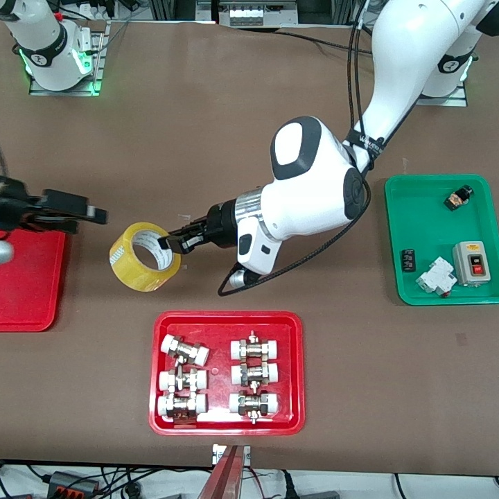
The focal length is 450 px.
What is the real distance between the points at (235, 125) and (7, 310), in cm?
73.8
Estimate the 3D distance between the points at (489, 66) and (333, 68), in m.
0.446
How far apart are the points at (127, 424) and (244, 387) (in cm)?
26.7
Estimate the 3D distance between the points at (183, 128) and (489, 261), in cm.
84.1
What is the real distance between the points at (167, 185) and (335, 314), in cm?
53.8
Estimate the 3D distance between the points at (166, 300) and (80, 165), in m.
0.436
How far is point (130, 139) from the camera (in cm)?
122.2
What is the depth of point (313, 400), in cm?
100.2
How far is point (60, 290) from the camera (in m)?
1.082
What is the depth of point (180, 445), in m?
0.970
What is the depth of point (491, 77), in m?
1.282
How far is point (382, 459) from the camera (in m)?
0.965
